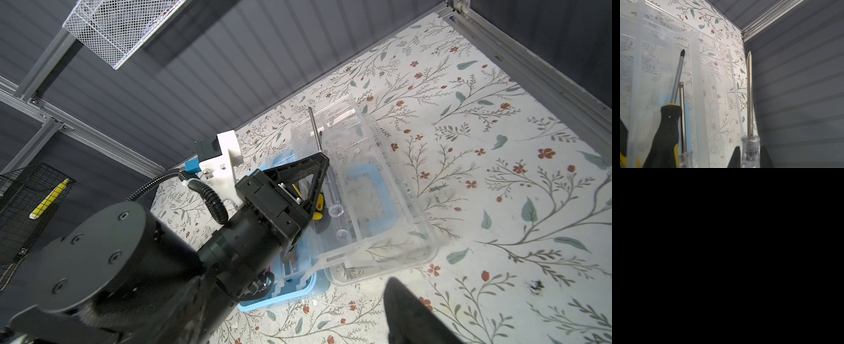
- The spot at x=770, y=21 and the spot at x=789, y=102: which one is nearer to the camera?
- the spot at x=789, y=102
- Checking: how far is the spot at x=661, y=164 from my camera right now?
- 9.9 cm
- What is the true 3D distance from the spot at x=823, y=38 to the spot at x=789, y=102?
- 23.9 cm
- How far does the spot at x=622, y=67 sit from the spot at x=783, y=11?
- 56.1 cm
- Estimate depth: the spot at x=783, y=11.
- 49.9 cm
